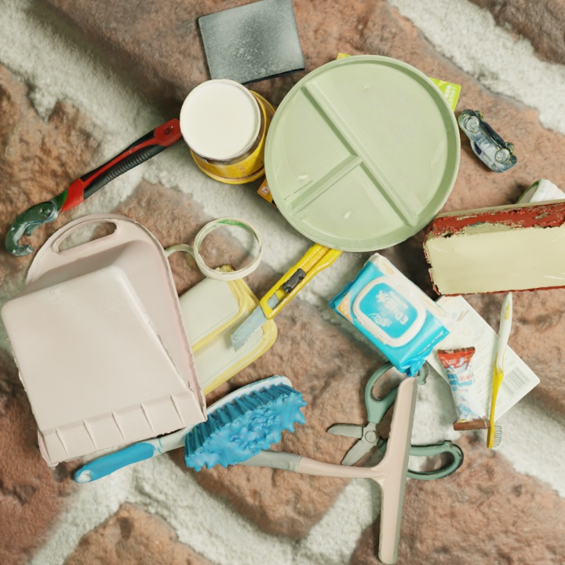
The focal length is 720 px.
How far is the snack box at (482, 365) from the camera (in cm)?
88.3
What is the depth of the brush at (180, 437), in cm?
89.2
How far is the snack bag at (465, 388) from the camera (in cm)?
85.9
